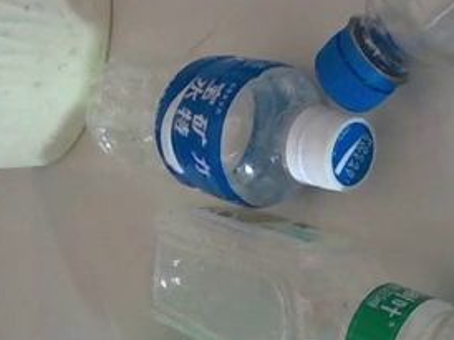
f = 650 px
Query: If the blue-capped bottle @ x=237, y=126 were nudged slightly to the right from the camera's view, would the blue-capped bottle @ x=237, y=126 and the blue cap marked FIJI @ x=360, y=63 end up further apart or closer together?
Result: closer together
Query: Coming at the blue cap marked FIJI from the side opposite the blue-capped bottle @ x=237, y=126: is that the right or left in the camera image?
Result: right
